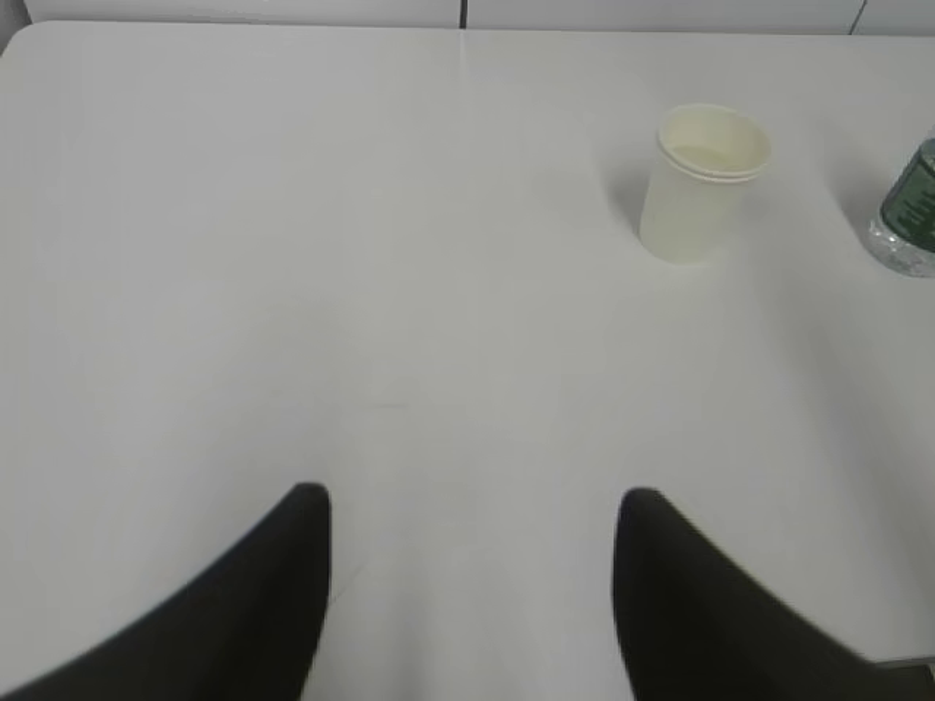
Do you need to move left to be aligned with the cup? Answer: No.
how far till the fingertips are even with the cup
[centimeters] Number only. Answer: 38
